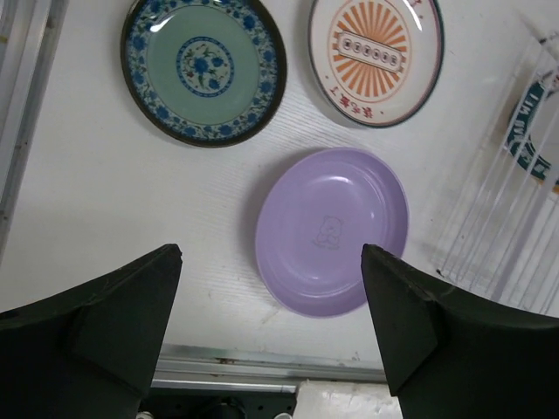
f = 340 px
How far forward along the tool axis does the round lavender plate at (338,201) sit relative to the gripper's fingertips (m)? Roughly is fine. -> 0.18 meters.
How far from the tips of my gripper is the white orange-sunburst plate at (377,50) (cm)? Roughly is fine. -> 32 centimeters.
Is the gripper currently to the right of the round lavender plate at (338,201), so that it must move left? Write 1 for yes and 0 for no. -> 0
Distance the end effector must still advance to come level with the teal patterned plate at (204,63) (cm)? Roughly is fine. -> 23 centimeters.
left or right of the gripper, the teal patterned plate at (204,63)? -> Left.
